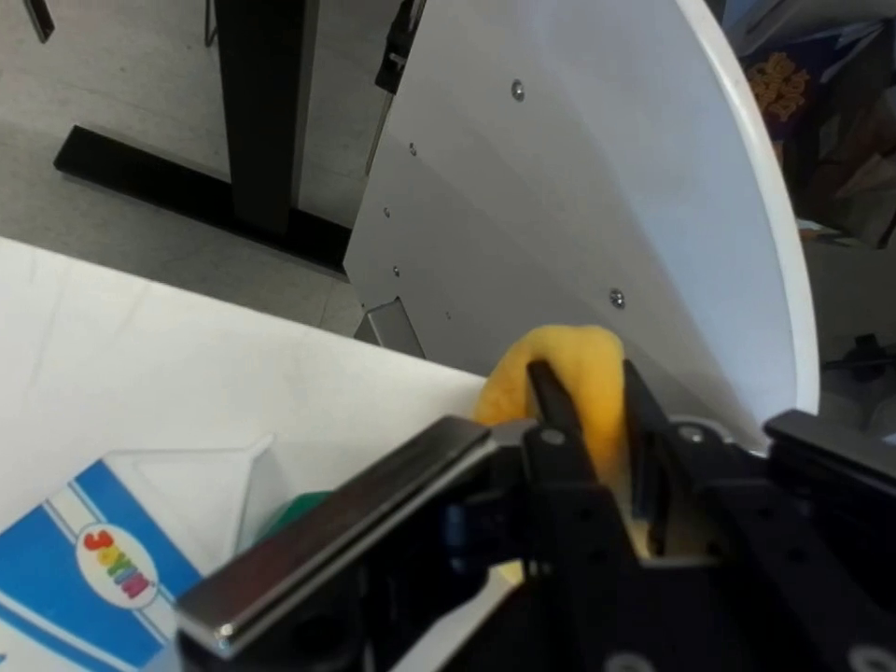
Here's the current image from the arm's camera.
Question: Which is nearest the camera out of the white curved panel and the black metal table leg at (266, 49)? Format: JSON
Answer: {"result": "white curved panel"}

